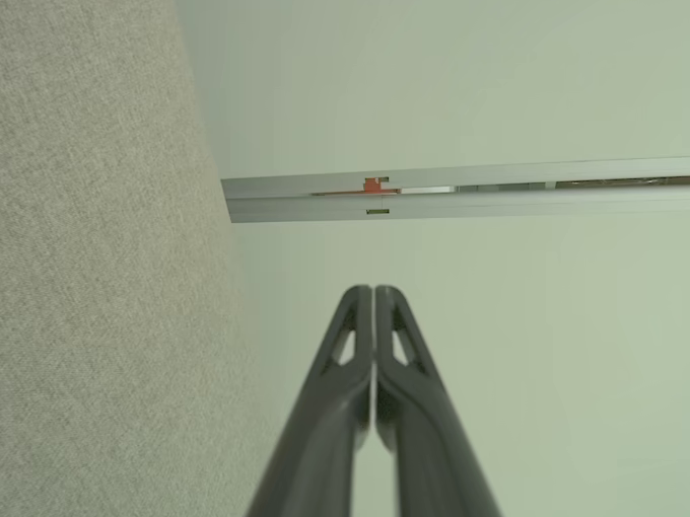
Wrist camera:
- How far from the camera would you say the spot at pixel (11, 158) is in cm? Return JSON.
- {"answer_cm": 18.7}
- What is the Euclidean distance between the spot at pixel (613, 35) and the spot at pixel (11, 158) in cm? Return JSON.
- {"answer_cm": 66.7}
- Determine whether the spot at pixel (177, 147) is positioned at a distance of less than 20cm from the camera. Return JSON.
- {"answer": false}
- Which is further into the scene, the spot at pixel (475, 383) or the spot at pixel (247, 229)? Return JSON.
- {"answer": "spot at pixel (475, 383)"}
- The spot at pixel (580, 425) from the spot at pixel (177, 147), distance in cm? Return JSON.
- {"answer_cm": 98.3}
